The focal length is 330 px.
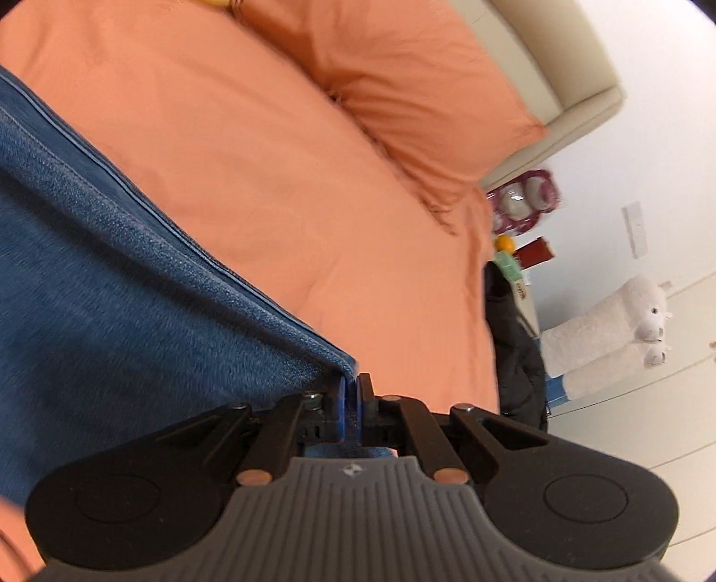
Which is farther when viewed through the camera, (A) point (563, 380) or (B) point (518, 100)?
(A) point (563, 380)

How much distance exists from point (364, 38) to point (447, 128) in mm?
220

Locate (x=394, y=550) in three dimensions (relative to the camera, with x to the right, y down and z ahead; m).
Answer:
(0.006, 0.037, 0.038)

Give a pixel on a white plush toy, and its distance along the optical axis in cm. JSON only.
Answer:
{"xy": [608, 327], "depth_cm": 93.8}

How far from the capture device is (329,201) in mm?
383

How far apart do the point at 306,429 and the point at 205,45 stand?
18.78 inches

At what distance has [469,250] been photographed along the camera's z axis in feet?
2.170

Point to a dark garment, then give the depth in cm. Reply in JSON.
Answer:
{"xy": [515, 340], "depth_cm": 60.8}

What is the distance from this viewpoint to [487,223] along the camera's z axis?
0.862m

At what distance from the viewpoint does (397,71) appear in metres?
0.461

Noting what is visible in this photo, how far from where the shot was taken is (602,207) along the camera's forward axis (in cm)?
99.4

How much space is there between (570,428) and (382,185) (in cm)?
170.7

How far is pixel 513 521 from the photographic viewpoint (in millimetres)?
41

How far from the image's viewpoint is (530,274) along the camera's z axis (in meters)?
1.283

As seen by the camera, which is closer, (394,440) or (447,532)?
(447,532)

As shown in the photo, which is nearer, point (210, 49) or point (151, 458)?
point (151, 458)

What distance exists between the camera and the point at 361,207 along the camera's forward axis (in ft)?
1.416

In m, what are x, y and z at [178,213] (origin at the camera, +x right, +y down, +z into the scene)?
(-0.142, -0.067, 0.233)

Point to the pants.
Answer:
(112, 287)

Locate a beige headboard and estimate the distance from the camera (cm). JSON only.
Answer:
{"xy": [546, 63], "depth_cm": 59.4}

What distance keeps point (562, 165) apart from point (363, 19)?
2.764 ft
